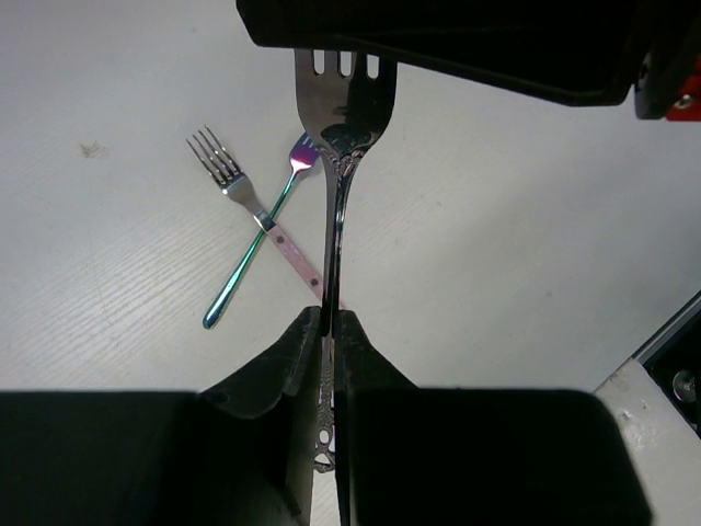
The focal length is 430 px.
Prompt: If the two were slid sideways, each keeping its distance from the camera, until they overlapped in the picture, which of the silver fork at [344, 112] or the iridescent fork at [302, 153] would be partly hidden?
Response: the iridescent fork

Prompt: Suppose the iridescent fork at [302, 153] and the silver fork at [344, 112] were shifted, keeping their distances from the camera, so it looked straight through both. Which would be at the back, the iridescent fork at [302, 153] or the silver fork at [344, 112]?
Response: the iridescent fork

